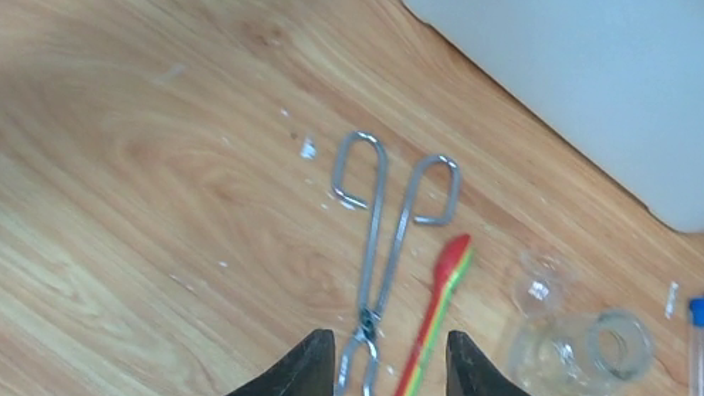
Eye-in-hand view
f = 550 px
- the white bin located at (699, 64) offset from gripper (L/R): right: 0.146 metres
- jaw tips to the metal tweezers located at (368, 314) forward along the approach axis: 0.103 metres
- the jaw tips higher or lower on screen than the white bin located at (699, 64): lower
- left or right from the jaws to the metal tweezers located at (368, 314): left
